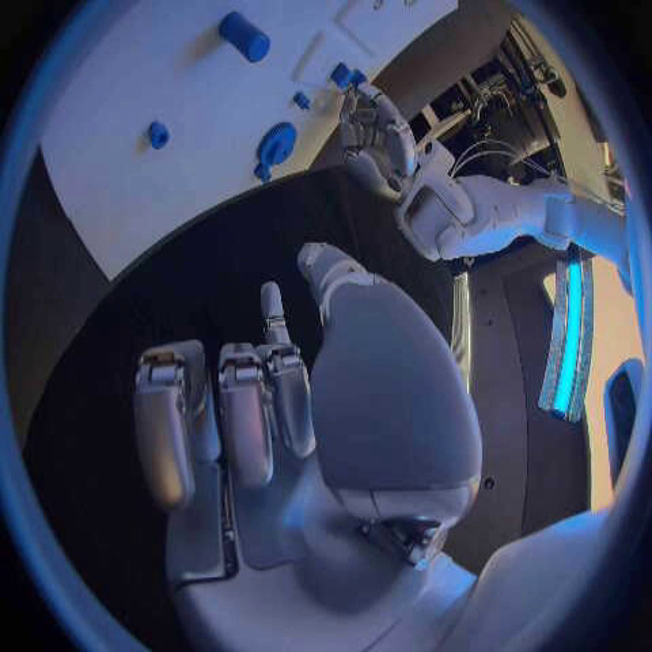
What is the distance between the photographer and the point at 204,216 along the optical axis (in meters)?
0.21

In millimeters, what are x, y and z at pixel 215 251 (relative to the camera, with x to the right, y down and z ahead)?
(-150, -83, 224)

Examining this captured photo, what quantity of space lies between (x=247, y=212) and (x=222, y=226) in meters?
0.05

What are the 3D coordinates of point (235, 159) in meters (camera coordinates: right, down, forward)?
(-0.103, -0.160, 0.171)

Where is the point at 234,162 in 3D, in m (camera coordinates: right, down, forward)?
(-0.106, -0.159, 0.173)

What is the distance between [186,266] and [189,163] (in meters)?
0.11

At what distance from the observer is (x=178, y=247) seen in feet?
0.61

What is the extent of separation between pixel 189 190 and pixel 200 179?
1.6 centimetres

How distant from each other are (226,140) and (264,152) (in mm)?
62

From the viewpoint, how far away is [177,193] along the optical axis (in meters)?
0.14

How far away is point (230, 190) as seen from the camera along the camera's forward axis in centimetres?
21.4

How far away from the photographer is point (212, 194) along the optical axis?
19.0 centimetres

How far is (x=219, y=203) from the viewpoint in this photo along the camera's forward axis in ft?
0.71

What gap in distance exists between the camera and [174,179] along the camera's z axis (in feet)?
0.39

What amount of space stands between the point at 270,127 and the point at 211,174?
8.4 cm

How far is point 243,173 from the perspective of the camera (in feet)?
0.67

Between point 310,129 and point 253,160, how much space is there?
3.99 inches

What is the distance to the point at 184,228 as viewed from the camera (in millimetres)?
187
